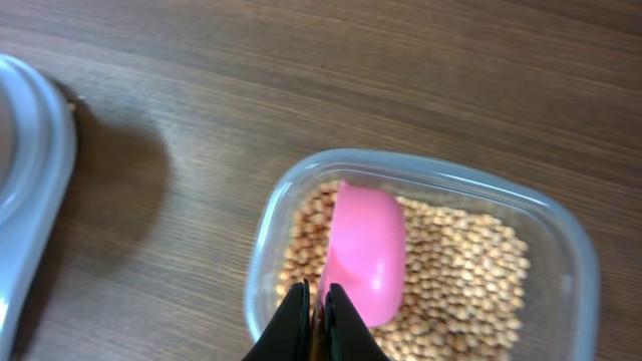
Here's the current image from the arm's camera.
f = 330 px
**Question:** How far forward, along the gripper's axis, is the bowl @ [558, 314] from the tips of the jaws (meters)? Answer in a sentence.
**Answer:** The bowl @ [558, 314] lies ahead of the gripper tips, along the gripper axis, by 0.045 meters.

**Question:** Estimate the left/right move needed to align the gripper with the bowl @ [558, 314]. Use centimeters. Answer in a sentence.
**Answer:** Taken left-right from the claw, the bowl @ [558, 314] is located 11.7 centimeters right.

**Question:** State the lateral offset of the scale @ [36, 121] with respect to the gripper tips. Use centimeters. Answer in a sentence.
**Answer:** Laterally, the scale @ [36, 121] lies away from the gripper tips by 19.2 centimeters left.

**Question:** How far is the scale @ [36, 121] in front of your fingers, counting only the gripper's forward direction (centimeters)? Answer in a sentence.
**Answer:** Along where the gripper points, the separation between its tips and the scale @ [36, 121] is 14.2 centimeters.

